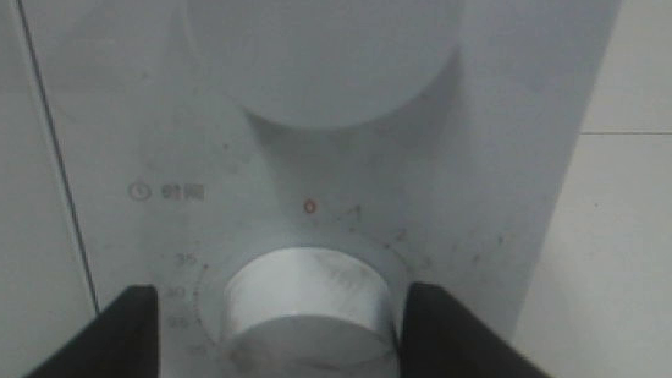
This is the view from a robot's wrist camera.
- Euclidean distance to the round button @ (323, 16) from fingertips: 2.5 inches
